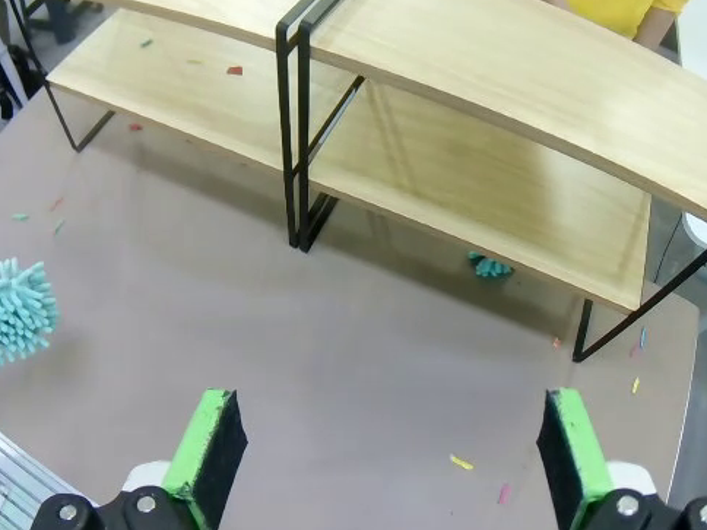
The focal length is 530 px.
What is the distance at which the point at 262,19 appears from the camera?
1.374 ft

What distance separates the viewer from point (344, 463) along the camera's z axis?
1.906ft

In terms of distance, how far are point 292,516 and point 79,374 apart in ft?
1.05

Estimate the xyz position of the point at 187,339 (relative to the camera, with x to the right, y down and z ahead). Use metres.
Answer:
(-0.209, 0.093, 0.636)

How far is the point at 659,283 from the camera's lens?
5.429ft

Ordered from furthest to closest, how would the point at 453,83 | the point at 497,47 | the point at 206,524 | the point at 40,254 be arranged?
the point at 40,254 > the point at 497,47 > the point at 453,83 > the point at 206,524

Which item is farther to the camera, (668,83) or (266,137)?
(266,137)

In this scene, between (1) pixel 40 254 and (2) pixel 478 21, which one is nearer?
(2) pixel 478 21

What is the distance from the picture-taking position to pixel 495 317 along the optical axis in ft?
2.23

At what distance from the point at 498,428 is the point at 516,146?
0.35 meters

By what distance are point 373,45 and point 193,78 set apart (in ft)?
1.04

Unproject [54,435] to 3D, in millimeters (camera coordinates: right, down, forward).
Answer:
(-375, 213, 562)

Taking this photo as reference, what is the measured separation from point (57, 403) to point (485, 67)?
61.8 cm

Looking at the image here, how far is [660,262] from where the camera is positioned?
1.67 m

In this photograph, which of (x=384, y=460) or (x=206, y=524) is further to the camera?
(x=384, y=460)

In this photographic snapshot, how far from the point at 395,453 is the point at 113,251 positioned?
0.46 metres

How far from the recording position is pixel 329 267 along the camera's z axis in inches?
27.41

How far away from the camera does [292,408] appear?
1.996 feet

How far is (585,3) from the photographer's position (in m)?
0.78

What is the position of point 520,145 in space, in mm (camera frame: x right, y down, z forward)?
(205, -148, 615)

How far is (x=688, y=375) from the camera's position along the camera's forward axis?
2.146 ft

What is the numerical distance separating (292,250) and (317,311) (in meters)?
0.10

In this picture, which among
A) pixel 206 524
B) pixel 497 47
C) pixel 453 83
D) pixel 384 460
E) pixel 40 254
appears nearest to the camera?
pixel 206 524
